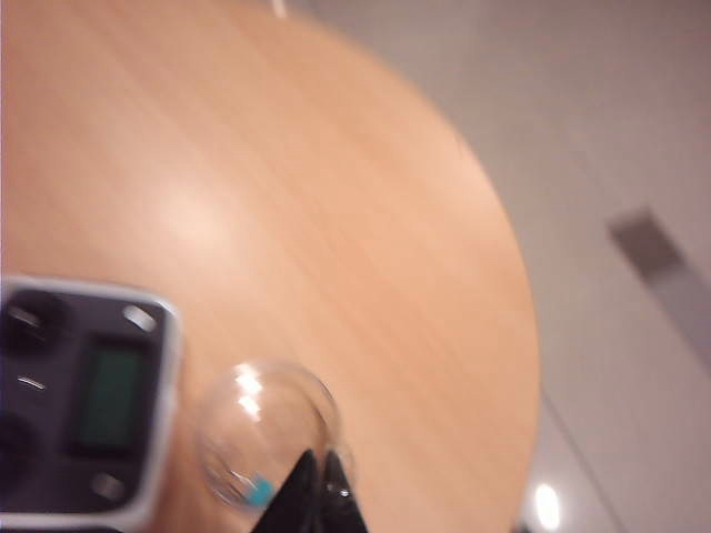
camera-to-point x=249, y=244 distance: 0.490 m.
direct distance point x=596, y=323–point x=626, y=496: 0.433 m.
point x=672, y=205 range from camera: 1.648 m.
depth reading for point x=314, y=107: 0.595 m.
